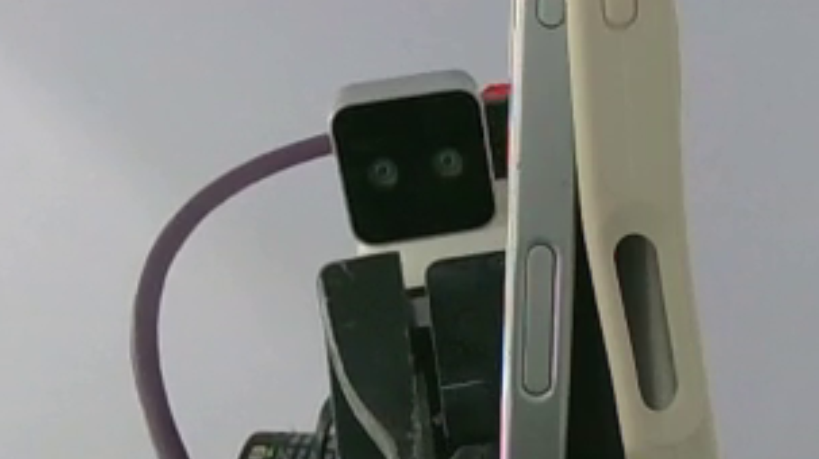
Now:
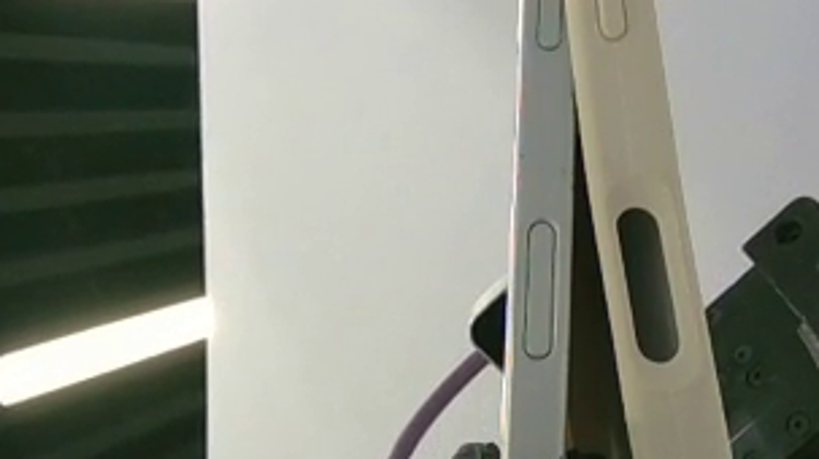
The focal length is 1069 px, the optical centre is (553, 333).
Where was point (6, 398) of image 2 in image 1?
out of view
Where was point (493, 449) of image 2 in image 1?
on the gripper
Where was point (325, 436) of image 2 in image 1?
out of view
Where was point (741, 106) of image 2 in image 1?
hidden
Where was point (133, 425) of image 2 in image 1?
out of view
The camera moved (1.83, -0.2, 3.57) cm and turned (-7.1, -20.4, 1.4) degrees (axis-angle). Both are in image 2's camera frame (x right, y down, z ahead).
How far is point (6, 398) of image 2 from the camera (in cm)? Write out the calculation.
In image 1: out of view, so can't triangulate
Depth ≈ 215.1 cm
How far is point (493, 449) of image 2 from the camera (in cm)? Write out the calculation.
In image 1: it moves with the camera, so can't triangulate
Depth ≈ 14.0 cm
